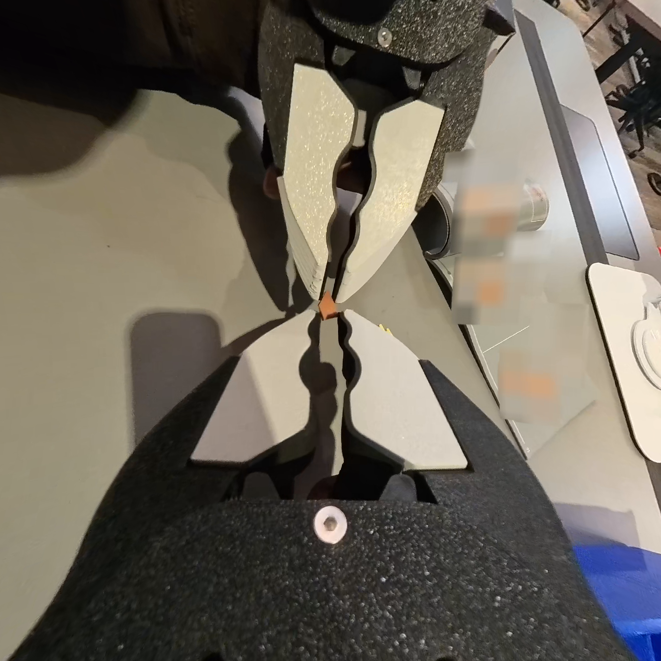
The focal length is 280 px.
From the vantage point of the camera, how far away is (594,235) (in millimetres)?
365

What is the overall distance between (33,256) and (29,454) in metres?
0.103

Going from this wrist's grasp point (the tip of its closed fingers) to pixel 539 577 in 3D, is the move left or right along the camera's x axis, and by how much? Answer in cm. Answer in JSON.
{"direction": "right", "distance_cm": 3.6}

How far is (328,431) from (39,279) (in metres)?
0.185

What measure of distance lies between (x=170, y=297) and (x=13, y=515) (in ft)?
0.397

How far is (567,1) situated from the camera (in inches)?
120.17

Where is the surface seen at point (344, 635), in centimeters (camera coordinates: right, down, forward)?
(0.2, 4.2, 3.9)

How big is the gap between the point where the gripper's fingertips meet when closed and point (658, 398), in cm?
41.9

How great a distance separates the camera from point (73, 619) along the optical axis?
0.137 feet

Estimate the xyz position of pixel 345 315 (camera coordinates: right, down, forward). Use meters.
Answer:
(0.006, -0.007, 0.121)

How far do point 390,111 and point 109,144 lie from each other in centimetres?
18.3

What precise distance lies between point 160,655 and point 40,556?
5.92 inches

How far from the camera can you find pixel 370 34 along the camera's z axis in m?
0.104

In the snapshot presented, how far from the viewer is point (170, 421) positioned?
0.072 metres

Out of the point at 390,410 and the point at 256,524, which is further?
the point at 390,410

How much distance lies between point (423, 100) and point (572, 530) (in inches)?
12.95

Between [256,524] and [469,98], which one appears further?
[469,98]

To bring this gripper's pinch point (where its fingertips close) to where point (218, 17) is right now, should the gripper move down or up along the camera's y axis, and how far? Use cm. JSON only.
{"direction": "up", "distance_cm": 16.4}

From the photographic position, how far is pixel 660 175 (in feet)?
8.984

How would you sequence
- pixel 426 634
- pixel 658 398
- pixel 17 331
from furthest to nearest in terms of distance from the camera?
1. pixel 658 398
2. pixel 17 331
3. pixel 426 634

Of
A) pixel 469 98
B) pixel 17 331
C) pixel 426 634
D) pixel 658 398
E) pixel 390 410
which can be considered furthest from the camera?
pixel 658 398

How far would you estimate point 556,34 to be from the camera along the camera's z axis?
494mm

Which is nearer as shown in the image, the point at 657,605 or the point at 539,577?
the point at 539,577

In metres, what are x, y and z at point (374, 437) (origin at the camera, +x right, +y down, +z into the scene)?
(0.011, 0.027, 0.070)

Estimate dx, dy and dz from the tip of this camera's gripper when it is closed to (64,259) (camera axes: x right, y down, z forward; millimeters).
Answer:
(-149, -32, 11)

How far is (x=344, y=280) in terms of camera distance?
0.130 meters

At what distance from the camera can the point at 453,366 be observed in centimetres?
23.2
